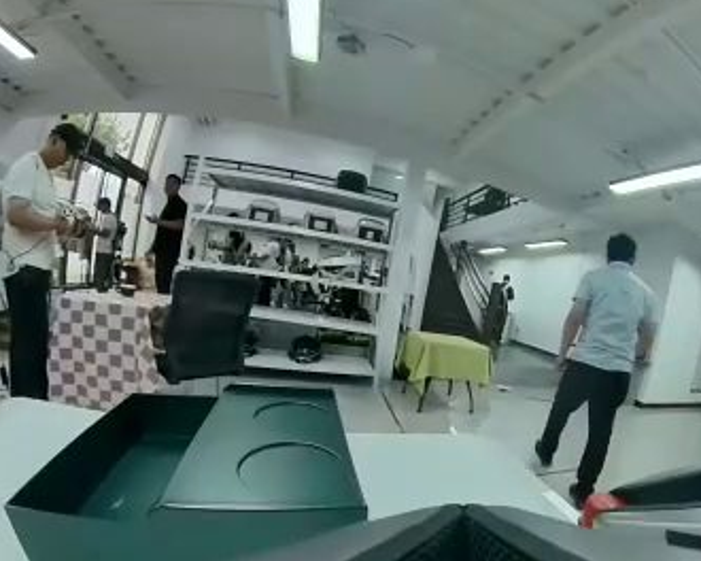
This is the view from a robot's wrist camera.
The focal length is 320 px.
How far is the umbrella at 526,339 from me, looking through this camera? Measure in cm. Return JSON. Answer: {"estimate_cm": null}
depth check: the spot at 406,215 vs the spot at 364,470, which is farther
Return JSON. Answer: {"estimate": "spot at 406,215"}
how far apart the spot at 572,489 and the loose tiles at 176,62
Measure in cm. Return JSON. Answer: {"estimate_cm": null}
